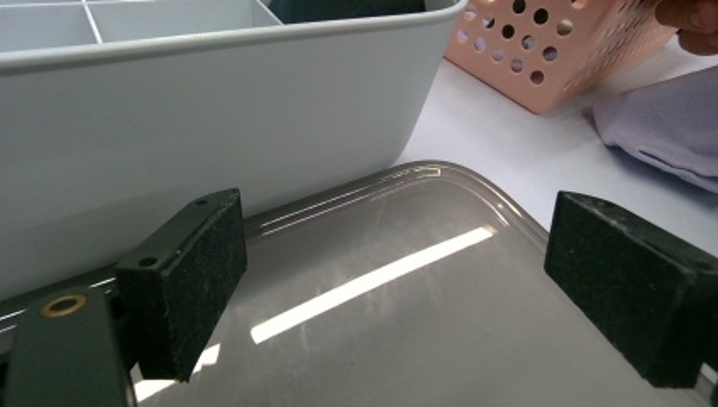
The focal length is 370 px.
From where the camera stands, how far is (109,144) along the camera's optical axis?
0.289 ft

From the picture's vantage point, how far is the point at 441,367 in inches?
4.73

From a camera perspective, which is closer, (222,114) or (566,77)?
(222,114)

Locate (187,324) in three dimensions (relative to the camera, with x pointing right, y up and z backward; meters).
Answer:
(-0.031, -0.022, -0.065)

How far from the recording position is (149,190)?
0.105m

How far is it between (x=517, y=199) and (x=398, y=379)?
11.3cm

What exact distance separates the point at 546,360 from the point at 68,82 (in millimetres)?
156

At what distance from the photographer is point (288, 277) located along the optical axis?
133 millimetres

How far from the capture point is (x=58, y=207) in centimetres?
9.3

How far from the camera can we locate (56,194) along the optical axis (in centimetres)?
9.0

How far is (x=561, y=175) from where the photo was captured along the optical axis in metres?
0.203

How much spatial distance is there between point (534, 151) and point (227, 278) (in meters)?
0.193

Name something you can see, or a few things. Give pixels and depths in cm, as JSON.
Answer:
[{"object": "steel tray", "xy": [407, 280], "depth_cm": 14.0}, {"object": "grey divided box", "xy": [212, 111], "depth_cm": 9.7}]

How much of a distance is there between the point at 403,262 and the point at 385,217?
0.072 feet

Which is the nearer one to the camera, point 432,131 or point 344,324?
point 344,324

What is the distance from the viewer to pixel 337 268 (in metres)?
0.138

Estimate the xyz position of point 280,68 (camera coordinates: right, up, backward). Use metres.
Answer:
(-0.021, 0.036, -0.099)

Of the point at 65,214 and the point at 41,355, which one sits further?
the point at 65,214
